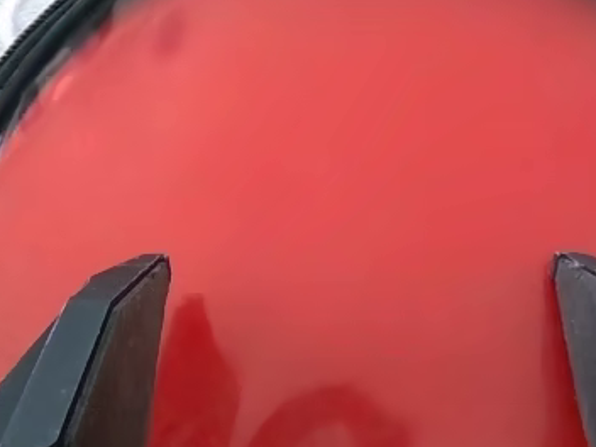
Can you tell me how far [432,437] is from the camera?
0.400 ft

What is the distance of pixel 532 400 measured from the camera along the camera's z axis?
0.402ft

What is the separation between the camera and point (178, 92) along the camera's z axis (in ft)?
0.49

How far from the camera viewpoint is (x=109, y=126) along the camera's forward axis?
0.15 m

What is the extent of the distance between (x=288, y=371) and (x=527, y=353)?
46mm

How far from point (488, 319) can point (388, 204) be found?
3.0 cm

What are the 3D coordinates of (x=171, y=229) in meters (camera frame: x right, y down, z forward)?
(-0.026, 0.001, 0.136)

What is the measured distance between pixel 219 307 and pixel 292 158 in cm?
3.5

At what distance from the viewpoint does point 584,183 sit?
0.14m

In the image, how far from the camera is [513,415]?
12.2 centimetres

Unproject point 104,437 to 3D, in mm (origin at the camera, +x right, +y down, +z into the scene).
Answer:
(-25, 28, 86)

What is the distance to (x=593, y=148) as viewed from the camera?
139 millimetres

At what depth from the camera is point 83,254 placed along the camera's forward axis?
0.447ft

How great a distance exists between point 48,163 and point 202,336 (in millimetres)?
51

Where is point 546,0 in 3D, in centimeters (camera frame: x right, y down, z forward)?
(5.7, -5.1, 15.2)

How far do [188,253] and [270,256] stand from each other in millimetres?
16

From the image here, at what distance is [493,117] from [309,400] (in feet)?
0.23

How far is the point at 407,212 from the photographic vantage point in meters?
0.13
